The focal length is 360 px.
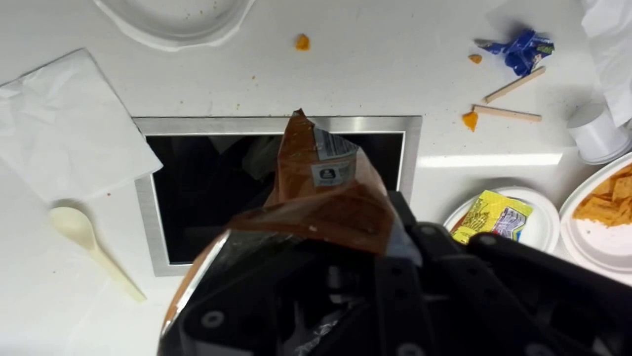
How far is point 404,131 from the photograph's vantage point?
0.368 metres

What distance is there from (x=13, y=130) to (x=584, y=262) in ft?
2.067

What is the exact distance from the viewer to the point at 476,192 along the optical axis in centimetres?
41.0

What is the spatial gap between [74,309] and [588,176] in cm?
61.4

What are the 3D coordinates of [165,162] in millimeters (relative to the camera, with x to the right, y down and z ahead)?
(-152, -17, 361)

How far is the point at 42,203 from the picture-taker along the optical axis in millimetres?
364

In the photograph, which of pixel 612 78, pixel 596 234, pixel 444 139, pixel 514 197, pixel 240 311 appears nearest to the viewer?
pixel 240 311

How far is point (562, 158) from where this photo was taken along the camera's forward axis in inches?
15.77

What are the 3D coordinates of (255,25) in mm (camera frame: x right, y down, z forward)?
(-54, -132, 312)

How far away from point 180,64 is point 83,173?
0.148 meters

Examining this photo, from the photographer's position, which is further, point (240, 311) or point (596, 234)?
point (596, 234)

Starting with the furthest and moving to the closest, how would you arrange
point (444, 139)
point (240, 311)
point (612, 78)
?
point (444, 139), point (612, 78), point (240, 311)

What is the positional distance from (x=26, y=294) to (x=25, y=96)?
0.234m

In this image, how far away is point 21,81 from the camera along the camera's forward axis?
12.33 inches

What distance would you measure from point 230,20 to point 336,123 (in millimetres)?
132

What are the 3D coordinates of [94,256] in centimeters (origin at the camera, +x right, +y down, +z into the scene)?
(-24.2, 8.3, 39.2)

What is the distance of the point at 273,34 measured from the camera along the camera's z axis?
12.46 inches

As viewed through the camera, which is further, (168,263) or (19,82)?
(168,263)

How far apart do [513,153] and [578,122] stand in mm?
64

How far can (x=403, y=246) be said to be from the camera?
11.5 centimetres

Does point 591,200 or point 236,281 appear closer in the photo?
point 236,281

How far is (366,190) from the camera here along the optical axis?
0.145 m

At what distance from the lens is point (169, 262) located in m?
0.409
